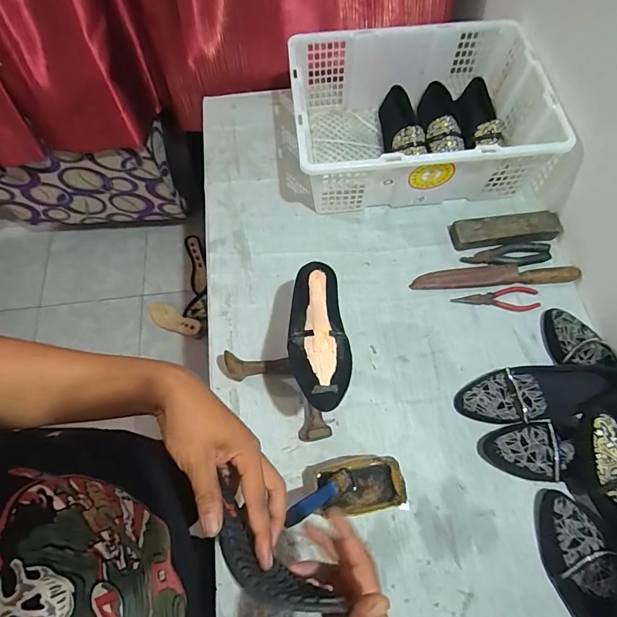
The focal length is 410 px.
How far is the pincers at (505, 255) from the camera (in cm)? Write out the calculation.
Edge pixels: (460, 261), (550, 251)
Real size parallel to the image plane ≈ 17.2 cm
Apparent size = √((550 − 460)² + (261 − 251)²) = 91 px
Distance = focal length × real size / apparent size = 410 × 17.2 / 91 = 77.5 cm
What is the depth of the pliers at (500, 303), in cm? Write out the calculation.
Edge pixels: (451, 302), (538, 302)
Real size parallel to the image plane ≈ 16.0 cm
Apparent size = 538 − 451 = 87 px
Distance = focal length × real size / apparent size = 410 × 16.0 / 87 = 75.4 cm
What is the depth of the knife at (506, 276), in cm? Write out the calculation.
Edge pixels: (412, 280), (580, 271)
Real size parallel to the image plane ≈ 31.3 cm
Apparent size = √((580 − 412)² + (280 − 271)²) = 168 px
Distance = focal length × real size / apparent size = 410 × 31.3 / 168 = 76.4 cm
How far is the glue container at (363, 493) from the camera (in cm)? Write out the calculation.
Edge pixels: (315, 484), (405, 484)
Real size parallel to the image plane ≈ 13.3 cm
Apparent size = 405 − 315 = 90 px
Distance = focal length × real size / apparent size = 410 × 13.3 / 90 = 60.6 cm
